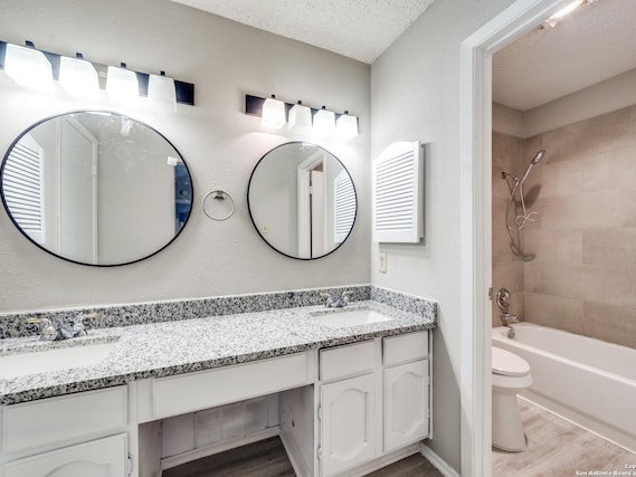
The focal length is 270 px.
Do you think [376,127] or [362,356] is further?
[376,127]

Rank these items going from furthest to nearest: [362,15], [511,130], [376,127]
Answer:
[511,130] → [376,127] → [362,15]

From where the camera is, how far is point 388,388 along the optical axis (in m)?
1.33

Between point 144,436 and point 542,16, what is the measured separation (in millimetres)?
2225

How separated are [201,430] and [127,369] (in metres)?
0.88

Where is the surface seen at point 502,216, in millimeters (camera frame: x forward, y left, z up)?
(2562, -1699, 206)

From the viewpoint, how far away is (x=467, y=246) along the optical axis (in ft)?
4.13

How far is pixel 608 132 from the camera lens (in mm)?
2129

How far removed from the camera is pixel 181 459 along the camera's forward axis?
1.46 metres

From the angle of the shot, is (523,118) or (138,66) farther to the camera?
(523,118)

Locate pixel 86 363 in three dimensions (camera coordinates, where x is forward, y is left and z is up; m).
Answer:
(1.11, 0.95, -0.51)

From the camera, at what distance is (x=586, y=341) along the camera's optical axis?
86.5 inches

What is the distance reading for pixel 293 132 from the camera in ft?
5.58

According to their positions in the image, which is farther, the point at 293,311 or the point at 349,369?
the point at 293,311

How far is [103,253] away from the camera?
4.24 ft

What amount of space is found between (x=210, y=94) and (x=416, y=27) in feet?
3.98

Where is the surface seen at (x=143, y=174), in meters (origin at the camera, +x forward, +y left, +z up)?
(1.37, 0.88, 0.32)

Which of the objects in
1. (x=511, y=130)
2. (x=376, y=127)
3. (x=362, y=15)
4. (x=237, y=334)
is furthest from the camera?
(x=511, y=130)

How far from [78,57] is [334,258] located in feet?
5.34

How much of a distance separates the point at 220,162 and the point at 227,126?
0.68ft

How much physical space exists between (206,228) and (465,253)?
1.31 metres

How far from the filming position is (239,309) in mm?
1536

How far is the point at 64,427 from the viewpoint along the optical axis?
82 cm
